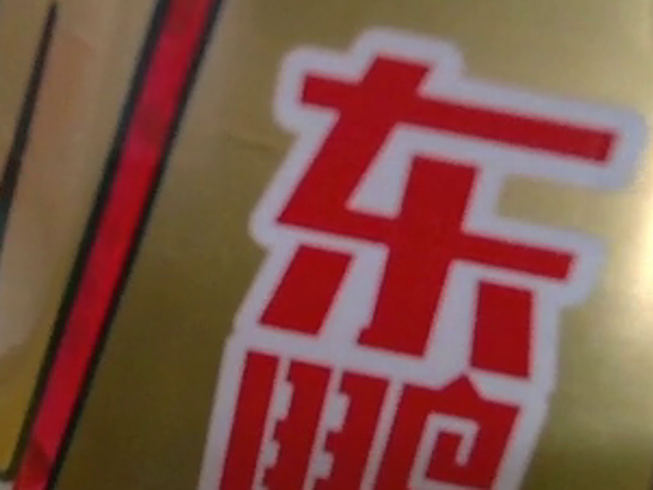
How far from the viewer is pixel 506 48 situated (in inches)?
1.94

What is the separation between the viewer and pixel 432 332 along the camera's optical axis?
0.054 meters

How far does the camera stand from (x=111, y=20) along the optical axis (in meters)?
0.050

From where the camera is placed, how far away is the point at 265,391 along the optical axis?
0.055 metres

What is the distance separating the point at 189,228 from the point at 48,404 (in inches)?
0.61

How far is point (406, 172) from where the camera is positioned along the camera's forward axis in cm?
5.1

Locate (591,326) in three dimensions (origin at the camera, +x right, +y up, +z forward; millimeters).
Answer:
(16, -5, 54)

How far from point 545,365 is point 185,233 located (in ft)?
0.077

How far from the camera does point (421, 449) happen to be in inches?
2.20

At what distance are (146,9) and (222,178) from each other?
1.1 centimetres

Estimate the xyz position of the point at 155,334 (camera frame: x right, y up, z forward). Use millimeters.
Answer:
(-11, -6, 54)

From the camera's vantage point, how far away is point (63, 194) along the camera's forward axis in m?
0.053

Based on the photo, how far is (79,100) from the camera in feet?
0.168

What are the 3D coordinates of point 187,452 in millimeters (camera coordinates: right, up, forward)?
(-9, -13, 56)

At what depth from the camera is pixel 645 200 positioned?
0.052m
